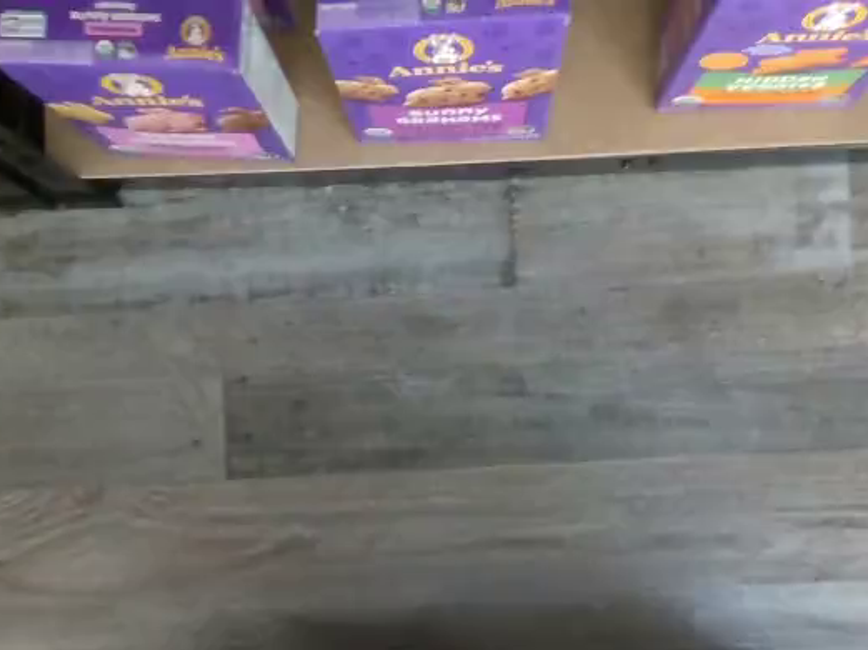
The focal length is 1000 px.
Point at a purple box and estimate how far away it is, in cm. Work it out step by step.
Location: (429, 70)
Opposite edges: (332, 70), (557, 70)
Size in pixels = 557 - 332 = 225 px
Actual size ~ 13.6 cm
Depth = focal length * actual size / size in pixels = 1000 * 13.6 / 225 = 60.4 cm
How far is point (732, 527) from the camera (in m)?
0.787
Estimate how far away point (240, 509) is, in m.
0.812
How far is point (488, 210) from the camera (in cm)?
81.3
